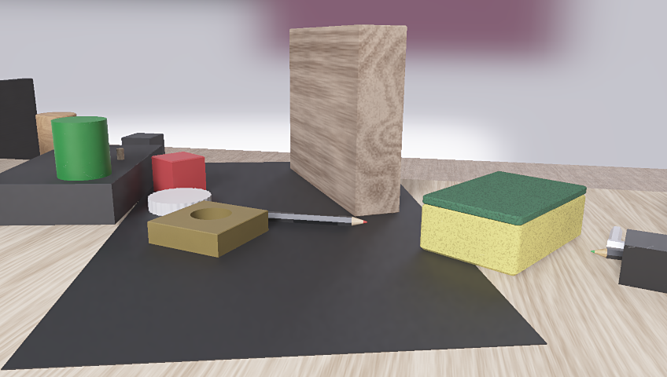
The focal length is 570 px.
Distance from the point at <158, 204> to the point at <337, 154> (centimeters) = 16.1
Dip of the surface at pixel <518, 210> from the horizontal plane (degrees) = 0
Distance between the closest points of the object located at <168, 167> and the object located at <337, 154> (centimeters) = 10.7
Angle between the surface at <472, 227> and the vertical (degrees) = 0
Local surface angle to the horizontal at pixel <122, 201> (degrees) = 90
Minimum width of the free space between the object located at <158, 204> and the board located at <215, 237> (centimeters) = 1.7
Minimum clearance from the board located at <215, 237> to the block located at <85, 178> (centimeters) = 5.4
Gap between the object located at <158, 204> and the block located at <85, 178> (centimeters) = 1.6
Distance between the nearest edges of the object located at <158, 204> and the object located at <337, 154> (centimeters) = 10.9
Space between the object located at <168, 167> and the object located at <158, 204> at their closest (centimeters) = 0.4
